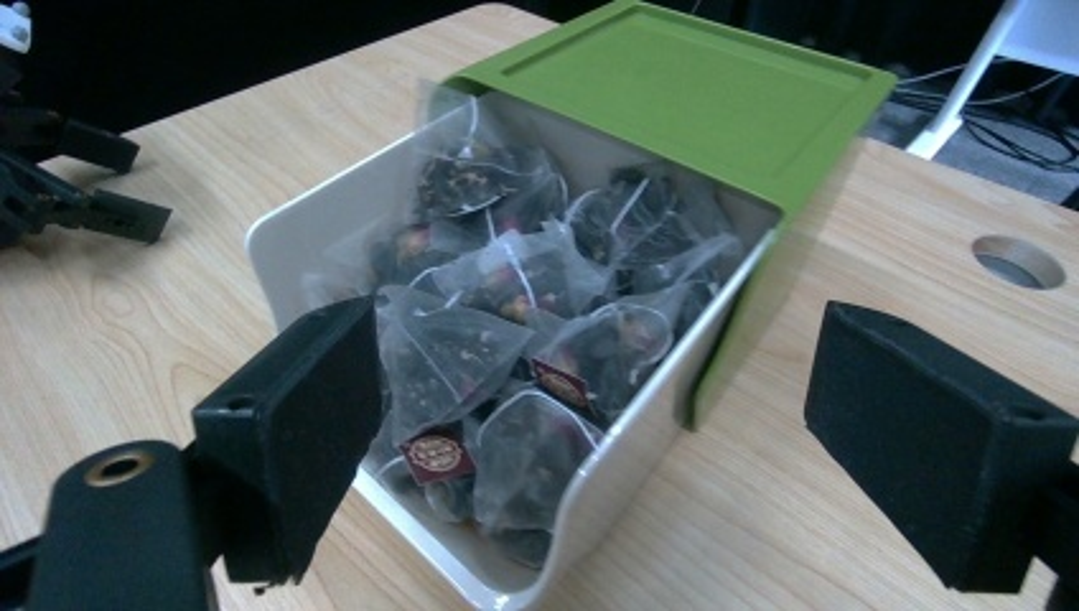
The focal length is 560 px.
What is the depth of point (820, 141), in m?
0.190
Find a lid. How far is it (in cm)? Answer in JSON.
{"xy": [746, 108], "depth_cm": 21.1}
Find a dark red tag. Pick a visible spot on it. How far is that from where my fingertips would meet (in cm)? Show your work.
Where the fingertips would meet: pixel (582, 337), depth: about 11.2 cm
Dark red tag: pixel (436, 454), depth: about 17.3 cm
Forward = object depth - fingertip depth = 17.3 - 11.2 = 6.1 cm
Right of the fingertips: about -4.1 cm
Down from the fingertips: about 4.0 cm
Straight-line distance = sqrt(forward^2 + right^2 + down^2) = sqrt(6.1^2 + (-4.1)^2 + 4.0^2) = 8.4 cm
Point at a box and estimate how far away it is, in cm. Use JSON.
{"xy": [642, 85], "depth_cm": 22.3}
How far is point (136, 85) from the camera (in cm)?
75.2
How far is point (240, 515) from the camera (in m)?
0.063
